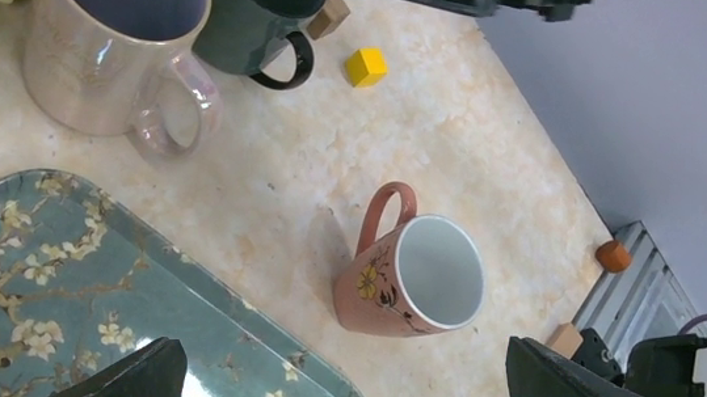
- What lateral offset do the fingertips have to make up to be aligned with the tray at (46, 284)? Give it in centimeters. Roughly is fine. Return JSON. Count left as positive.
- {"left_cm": 18}
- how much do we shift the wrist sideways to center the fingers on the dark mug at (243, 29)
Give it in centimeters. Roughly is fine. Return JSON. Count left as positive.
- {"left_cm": 7}
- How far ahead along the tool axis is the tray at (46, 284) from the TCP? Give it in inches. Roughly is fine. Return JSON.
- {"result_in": 5}
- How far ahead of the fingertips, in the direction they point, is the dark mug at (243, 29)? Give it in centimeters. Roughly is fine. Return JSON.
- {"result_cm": 31}
